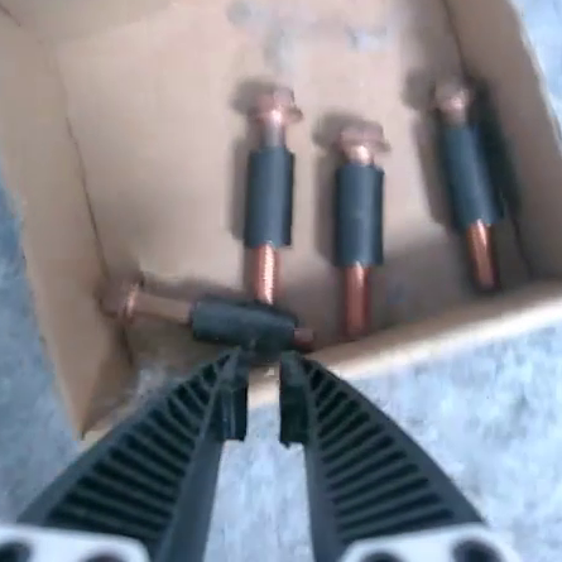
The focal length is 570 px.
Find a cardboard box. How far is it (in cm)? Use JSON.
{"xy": [115, 62], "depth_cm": 22.4}
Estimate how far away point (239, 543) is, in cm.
21.1
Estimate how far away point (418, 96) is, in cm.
21.3
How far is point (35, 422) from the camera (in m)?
0.22
